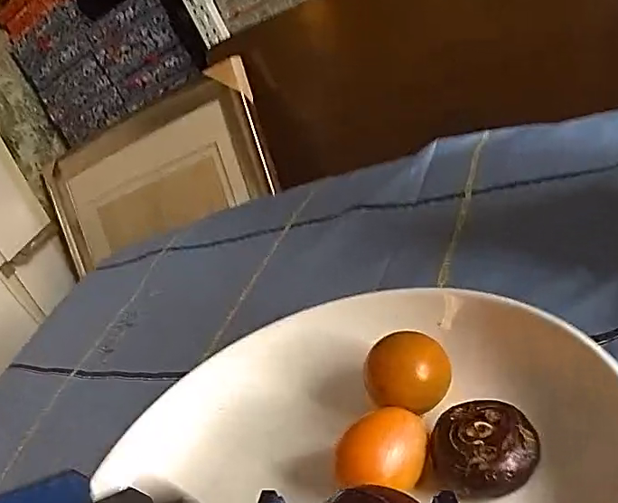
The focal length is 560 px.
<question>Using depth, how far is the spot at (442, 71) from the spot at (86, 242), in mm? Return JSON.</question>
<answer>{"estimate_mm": 966}</answer>
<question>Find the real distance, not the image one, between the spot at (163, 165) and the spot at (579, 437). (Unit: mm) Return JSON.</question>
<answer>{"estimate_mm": 1157}</answer>
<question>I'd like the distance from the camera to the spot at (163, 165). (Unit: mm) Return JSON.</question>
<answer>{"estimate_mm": 1220}</answer>
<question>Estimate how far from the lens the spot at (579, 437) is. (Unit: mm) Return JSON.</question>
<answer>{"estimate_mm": 177}</answer>
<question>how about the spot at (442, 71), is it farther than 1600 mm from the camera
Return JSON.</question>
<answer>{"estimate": false}</answer>
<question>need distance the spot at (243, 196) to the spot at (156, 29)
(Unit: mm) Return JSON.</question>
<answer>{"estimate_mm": 479}</answer>
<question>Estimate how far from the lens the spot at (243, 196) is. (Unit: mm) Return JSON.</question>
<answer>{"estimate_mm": 1164}</answer>
